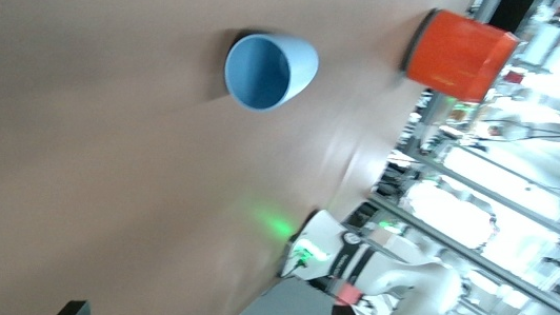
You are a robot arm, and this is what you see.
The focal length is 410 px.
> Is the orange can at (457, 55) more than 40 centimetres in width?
No.
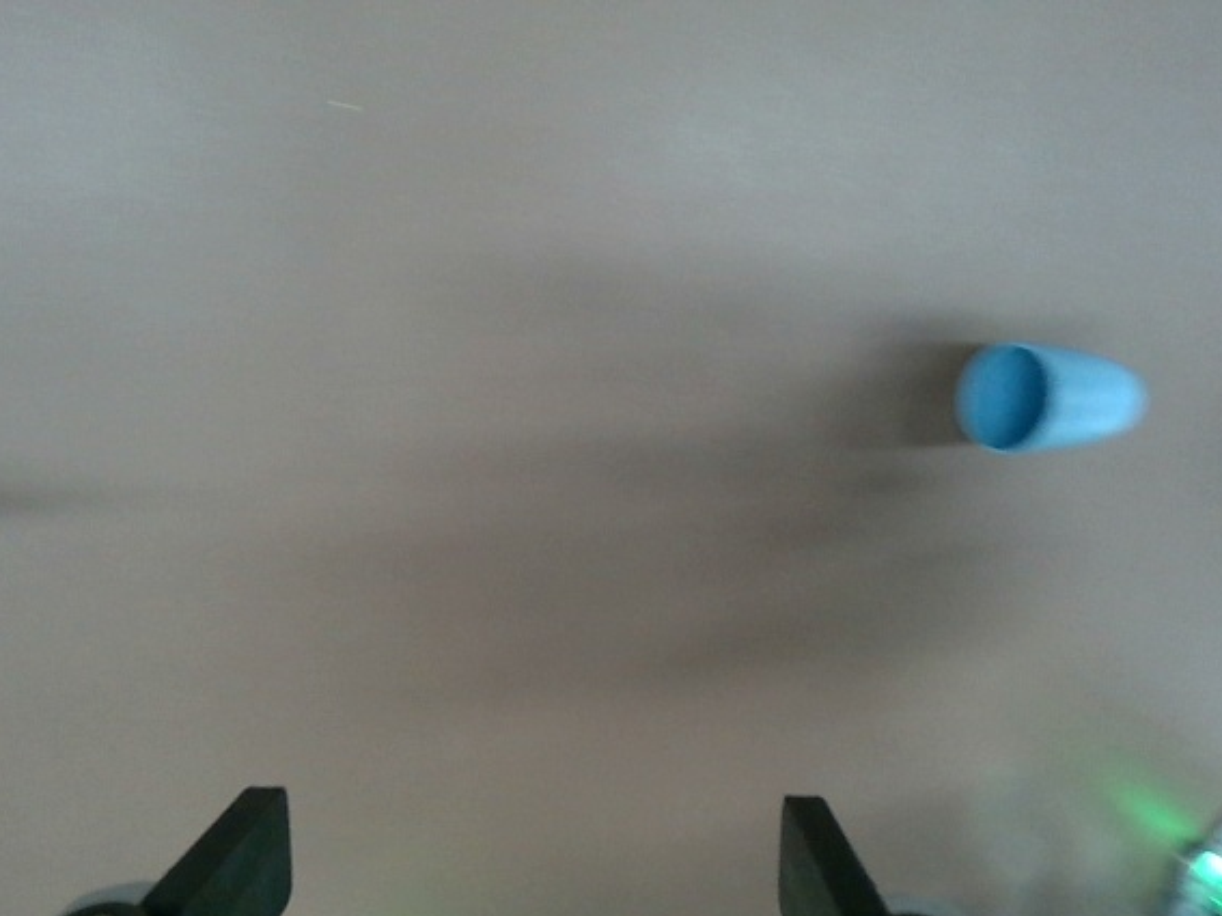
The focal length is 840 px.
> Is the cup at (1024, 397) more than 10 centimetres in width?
No.
